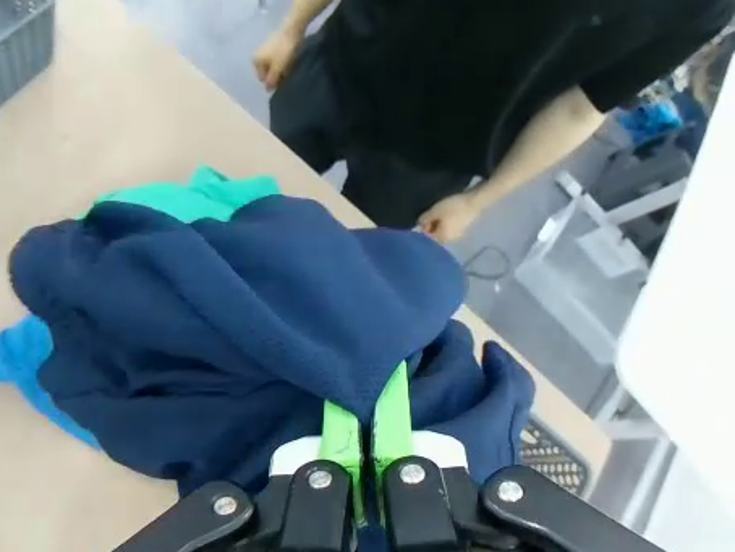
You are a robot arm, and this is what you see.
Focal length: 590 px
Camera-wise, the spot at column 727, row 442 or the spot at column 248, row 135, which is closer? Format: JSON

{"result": "spot at column 248, row 135"}

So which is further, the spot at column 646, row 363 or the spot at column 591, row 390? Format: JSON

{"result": "spot at column 591, row 390"}

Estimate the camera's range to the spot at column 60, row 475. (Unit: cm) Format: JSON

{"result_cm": 52.3}

